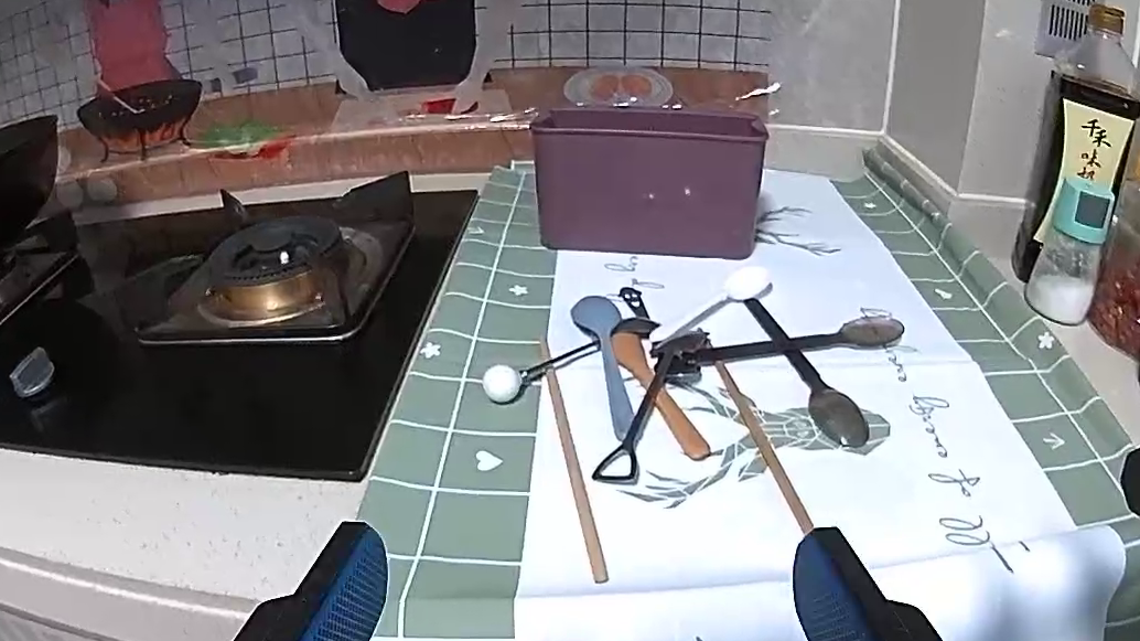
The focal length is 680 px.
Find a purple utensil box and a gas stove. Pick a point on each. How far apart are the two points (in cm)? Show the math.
Purple utensil box: at (624, 180), depth ≈ 53.2 cm
Gas stove: at (207, 339), depth ≈ 45.3 cm
Gap across the image ≈ 34.0 cm
Depth gap = 53.2 − 45.3 = 7.9 cm
Straight-line distance = √(gap across the image² + depth gap²) = √(34.0² + 7.9²) = 34.9 cm
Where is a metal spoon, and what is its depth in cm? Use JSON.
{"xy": [593, 314], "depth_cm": 46.8}
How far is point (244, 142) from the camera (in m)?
0.74
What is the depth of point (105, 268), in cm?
58.2
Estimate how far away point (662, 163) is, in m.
0.52
